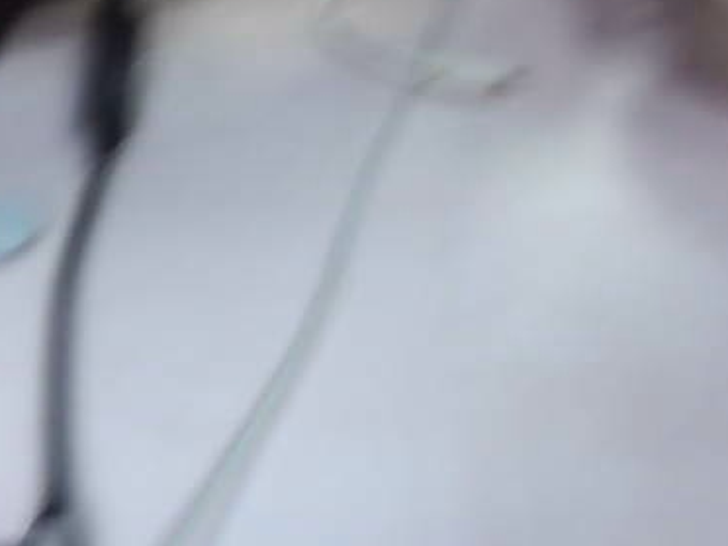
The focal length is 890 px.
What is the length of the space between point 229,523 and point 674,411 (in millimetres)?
127

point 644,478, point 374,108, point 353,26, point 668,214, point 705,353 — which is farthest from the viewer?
point 353,26

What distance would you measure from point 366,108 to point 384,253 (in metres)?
0.084

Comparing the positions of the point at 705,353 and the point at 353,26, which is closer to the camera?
the point at 705,353

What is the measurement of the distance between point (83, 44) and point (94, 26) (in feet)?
0.074

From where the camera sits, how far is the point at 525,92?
0.367 m

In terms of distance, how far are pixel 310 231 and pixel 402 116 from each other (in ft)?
0.255

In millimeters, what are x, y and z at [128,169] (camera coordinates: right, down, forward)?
(-85, -37, 315)

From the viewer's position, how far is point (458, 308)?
278mm

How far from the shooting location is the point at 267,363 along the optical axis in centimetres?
25.6

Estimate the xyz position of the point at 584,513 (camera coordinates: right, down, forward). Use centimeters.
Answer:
(5.5, 6.1, 23.1)

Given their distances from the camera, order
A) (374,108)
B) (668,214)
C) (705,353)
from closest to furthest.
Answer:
(705,353), (668,214), (374,108)

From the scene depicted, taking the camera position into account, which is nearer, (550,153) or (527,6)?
(550,153)

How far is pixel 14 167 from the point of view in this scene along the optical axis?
312 millimetres

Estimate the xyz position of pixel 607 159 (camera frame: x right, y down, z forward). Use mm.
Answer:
(91, -43, 339)

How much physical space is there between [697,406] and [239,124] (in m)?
0.188

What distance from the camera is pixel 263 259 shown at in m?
0.287

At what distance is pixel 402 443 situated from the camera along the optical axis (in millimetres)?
241

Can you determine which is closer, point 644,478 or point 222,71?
point 644,478

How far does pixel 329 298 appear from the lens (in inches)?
10.89

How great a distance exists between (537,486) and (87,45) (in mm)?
262

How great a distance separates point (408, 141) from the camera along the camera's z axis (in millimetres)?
338

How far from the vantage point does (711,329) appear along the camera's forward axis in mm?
280
